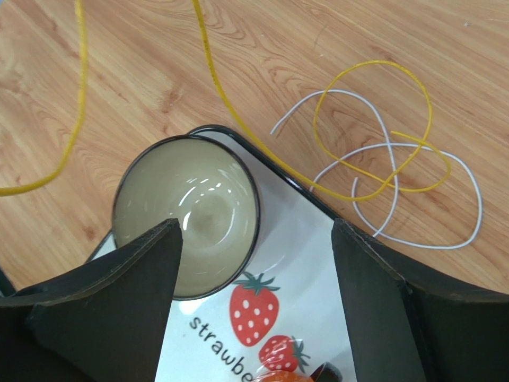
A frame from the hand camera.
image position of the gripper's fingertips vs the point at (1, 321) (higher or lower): higher
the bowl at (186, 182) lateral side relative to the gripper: left
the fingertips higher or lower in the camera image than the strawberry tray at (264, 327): higher
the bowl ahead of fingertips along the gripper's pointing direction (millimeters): 124
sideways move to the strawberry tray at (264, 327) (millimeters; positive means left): -8
